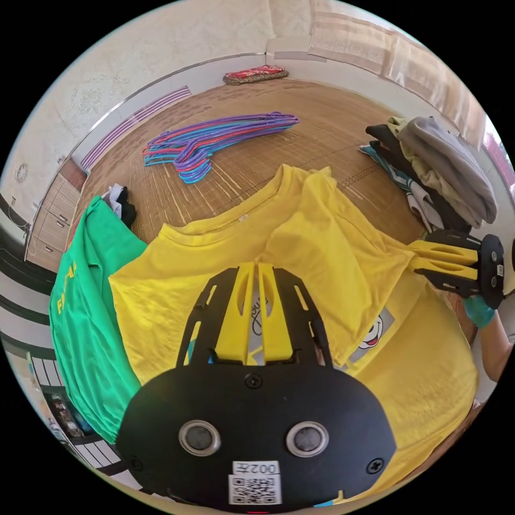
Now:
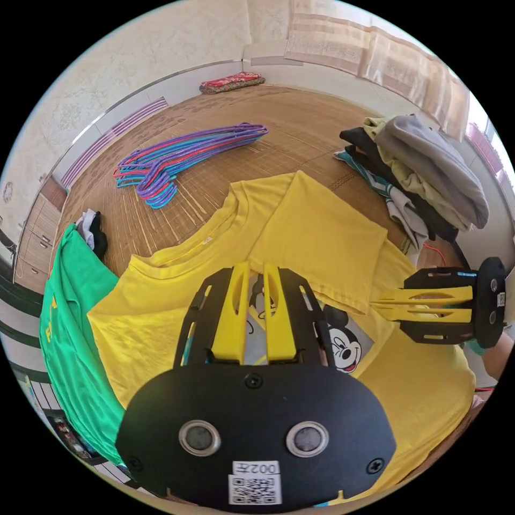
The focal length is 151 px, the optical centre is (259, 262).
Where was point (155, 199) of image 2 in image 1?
[190, 174]
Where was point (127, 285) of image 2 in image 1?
[156, 251]
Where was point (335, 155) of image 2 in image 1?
[360, 149]
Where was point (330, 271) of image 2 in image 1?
[357, 247]
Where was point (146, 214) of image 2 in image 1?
[179, 188]
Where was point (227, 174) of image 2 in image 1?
[259, 156]
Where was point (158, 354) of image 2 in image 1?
[184, 317]
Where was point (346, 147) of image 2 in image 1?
[370, 142]
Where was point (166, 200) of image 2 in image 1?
[200, 175]
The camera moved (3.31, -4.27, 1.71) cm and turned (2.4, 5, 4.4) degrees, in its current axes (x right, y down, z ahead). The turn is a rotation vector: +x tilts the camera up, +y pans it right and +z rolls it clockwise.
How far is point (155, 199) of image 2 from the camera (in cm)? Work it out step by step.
Match in image 1: (190, 174)
Lens distortion: too large to triangulate
Depth by eye ≈ 29.3 cm
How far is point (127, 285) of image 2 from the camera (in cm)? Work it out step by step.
Match in image 1: (156, 251)
Lens distortion: too large to triangulate
Depth by eye ≈ 23.6 cm
